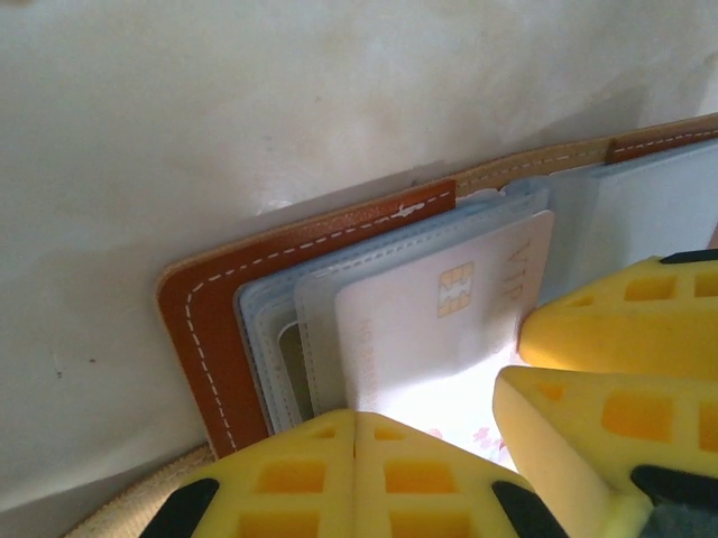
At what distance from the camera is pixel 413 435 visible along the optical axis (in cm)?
7.8

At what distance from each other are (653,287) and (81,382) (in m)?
0.12

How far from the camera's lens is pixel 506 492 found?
6.1cm

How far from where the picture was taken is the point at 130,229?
62 millimetres

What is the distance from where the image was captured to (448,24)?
0.07 metres

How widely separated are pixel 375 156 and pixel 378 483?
5.3 centimetres

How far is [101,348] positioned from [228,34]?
5.0 centimetres

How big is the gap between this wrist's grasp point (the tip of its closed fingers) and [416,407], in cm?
1.7

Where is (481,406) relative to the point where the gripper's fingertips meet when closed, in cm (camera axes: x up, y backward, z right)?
(-0.1, -2.3, 3.4)

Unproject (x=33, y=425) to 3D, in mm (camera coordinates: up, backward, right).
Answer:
(-24, -68, -49)

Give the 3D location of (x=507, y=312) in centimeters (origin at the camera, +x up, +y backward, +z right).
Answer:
(-0.9, -10.4, 3.7)

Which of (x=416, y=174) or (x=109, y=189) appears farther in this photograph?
(x=416, y=174)

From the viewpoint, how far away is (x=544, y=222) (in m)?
0.10

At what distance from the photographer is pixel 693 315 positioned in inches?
3.43

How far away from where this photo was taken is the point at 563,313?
0.341ft

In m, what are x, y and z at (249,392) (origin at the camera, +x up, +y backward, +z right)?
(-0.022, -0.080, -0.019)

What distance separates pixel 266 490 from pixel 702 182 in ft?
0.44

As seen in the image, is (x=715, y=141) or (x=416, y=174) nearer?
(x=416, y=174)

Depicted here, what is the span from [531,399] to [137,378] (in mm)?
70

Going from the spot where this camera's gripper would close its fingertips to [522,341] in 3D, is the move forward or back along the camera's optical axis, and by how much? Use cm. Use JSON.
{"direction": "forward", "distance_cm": 1.8}

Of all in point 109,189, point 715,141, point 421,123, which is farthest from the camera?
point 715,141

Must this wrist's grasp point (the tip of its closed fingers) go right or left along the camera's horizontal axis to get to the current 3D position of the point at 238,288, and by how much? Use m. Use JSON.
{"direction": "left", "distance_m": 0.019}

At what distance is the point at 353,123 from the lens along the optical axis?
0.239ft

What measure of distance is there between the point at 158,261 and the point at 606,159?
0.10 metres

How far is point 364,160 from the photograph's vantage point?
0.253 feet

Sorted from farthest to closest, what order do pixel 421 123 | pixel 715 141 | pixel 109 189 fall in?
1. pixel 715 141
2. pixel 421 123
3. pixel 109 189

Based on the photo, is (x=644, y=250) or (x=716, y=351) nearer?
(x=716, y=351)
